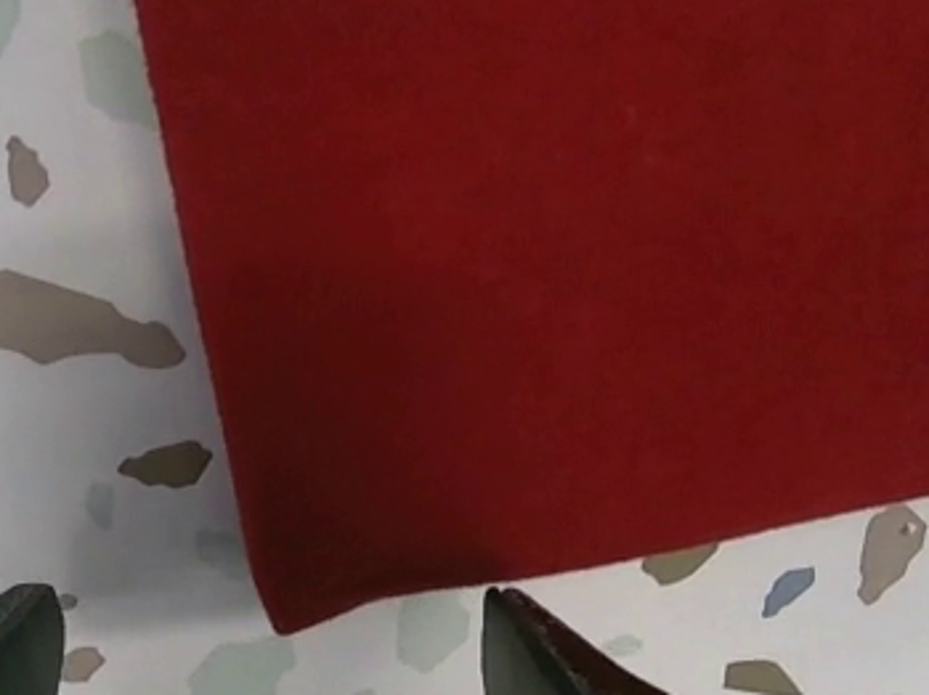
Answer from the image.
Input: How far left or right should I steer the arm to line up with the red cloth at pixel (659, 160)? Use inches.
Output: 2.1 in right
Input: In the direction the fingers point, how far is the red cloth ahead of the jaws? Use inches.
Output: 1.4 in
